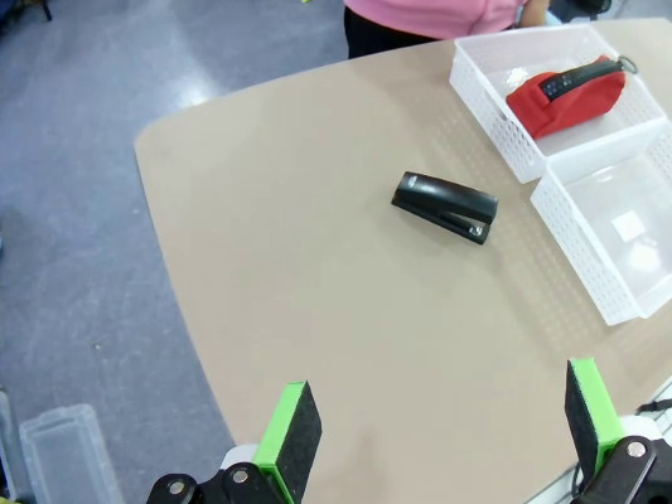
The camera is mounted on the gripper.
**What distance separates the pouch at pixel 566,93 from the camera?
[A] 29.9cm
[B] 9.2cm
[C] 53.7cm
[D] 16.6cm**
[C]

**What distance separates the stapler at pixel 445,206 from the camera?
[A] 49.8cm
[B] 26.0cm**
[A]

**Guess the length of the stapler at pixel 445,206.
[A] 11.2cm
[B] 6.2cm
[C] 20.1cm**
[A]

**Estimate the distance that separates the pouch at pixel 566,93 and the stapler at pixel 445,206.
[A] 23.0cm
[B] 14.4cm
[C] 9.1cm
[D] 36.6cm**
[A]

